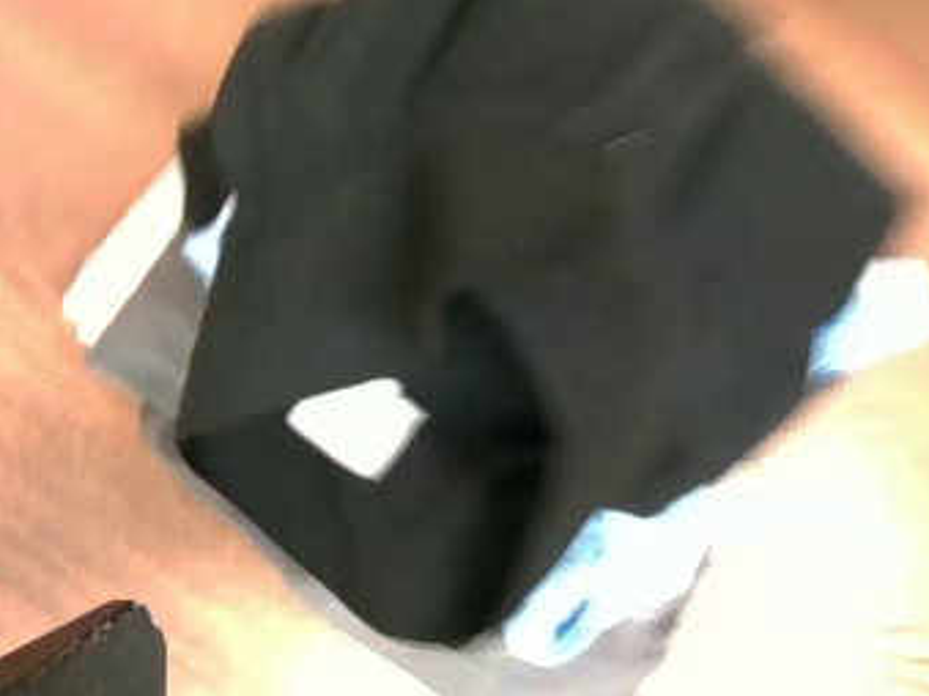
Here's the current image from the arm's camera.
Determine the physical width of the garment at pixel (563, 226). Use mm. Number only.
212
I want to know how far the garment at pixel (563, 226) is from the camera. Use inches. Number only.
9.6
